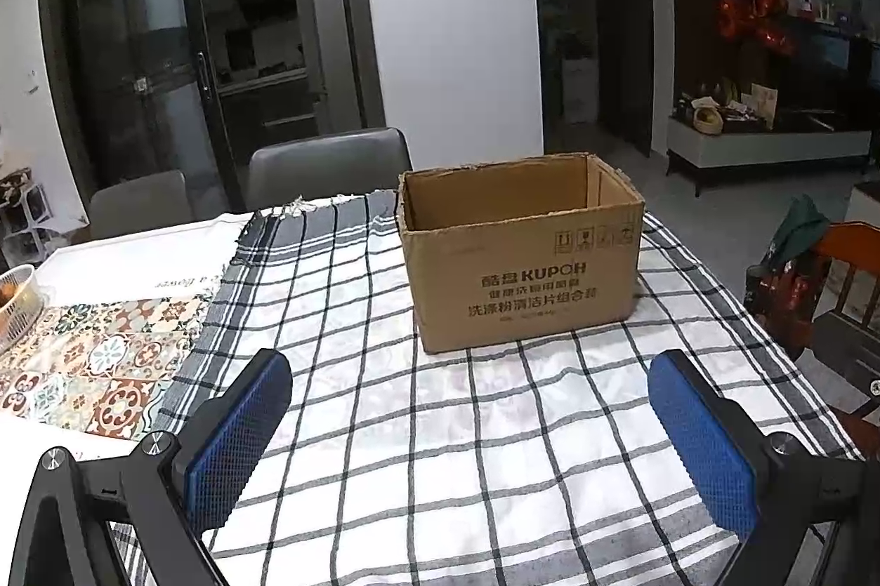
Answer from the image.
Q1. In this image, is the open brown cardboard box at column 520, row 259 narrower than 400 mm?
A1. yes

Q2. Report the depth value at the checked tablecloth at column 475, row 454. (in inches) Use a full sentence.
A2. The z-distance from the camera to the checked tablecloth at column 475, row 454 is 13.2 in.

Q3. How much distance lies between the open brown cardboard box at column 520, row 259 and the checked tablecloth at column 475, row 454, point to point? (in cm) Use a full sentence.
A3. The straight-line distance between the open brown cardboard box at column 520, row 259 and the checked tablecloth at column 475, row 454 is 18.2 cm.

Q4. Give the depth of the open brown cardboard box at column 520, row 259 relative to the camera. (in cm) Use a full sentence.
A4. From the lens, the open brown cardboard box at column 520, row 259 is about 40.0 cm away.

